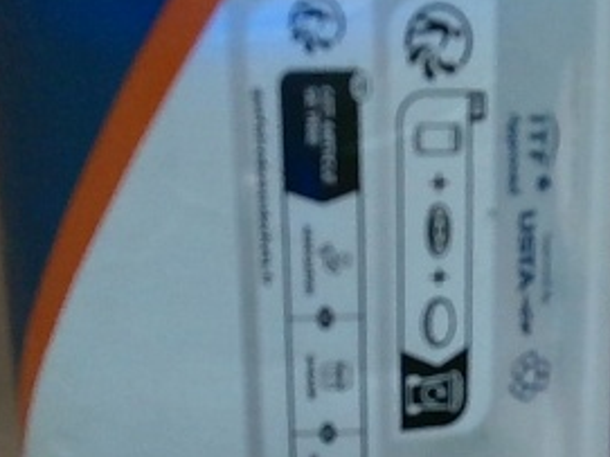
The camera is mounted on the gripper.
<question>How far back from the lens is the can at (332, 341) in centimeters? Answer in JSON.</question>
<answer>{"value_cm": 8.1}</answer>
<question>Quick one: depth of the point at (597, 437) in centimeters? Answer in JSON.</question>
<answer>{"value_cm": 9.3}</answer>
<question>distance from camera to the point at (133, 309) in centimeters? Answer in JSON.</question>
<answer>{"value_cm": 8.4}</answer>
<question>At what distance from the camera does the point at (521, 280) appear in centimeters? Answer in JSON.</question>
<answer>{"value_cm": 8.4}</answer>
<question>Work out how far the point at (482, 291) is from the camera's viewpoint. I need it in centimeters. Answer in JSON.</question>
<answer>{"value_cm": 8.3}</answer>
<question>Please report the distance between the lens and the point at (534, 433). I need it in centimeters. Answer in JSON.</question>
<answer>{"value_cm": 8.5}</answer>
